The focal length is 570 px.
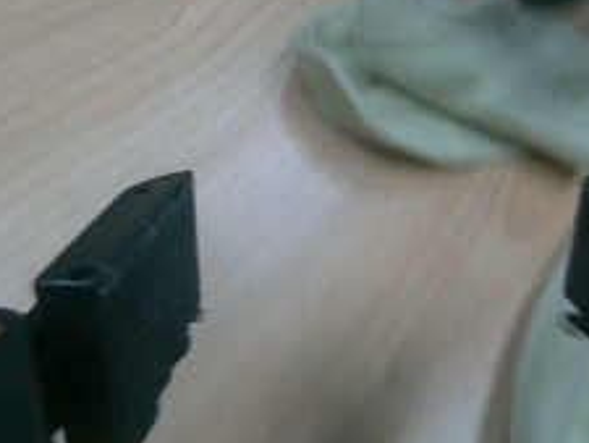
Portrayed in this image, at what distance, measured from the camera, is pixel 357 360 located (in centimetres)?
14.0

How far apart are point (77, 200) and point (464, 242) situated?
0.107 meters

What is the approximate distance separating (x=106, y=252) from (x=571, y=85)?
0.564 ft

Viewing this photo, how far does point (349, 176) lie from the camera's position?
16.7cm

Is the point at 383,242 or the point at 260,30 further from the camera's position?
the point at 260,30

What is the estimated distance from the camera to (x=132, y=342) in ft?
0.242

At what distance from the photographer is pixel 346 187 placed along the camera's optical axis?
0.543 ft

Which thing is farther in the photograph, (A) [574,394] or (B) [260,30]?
(B) [260,30]

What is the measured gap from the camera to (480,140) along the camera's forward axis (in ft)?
0.590

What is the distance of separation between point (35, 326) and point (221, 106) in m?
0.118

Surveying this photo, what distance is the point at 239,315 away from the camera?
143 millimetres

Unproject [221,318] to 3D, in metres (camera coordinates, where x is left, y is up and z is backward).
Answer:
(0.018, -0.024, -0.142)

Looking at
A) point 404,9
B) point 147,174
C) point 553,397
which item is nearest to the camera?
point 553,397

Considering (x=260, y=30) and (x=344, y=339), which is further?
(x=260, y=30)

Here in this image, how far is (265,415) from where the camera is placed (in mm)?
132

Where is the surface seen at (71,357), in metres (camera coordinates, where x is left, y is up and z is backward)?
(0.026, -0.016, -0.069)

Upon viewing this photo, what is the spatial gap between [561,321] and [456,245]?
0.112 feet

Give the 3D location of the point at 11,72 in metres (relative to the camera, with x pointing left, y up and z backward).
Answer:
(0.085, 0.045, -0.175)

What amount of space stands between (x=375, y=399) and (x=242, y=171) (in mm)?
72

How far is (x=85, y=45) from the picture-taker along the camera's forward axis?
183mm

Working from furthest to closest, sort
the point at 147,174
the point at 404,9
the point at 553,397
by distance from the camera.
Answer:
1. the point at 404,9
2. the point at 147,174
3. the point at 553,397

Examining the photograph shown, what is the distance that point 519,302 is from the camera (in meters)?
0.152

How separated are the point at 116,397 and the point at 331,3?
17.3cm
